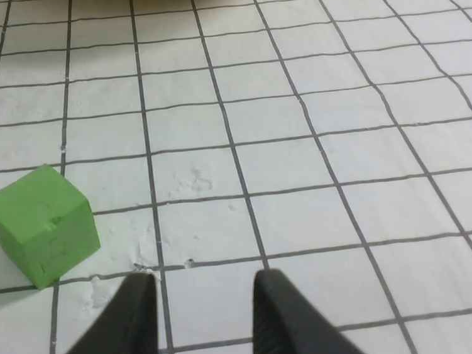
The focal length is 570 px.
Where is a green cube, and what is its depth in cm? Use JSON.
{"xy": [38, 211], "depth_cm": 24.3}
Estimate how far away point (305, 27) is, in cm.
40.7
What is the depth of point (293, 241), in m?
0.27
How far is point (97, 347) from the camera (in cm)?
8.5
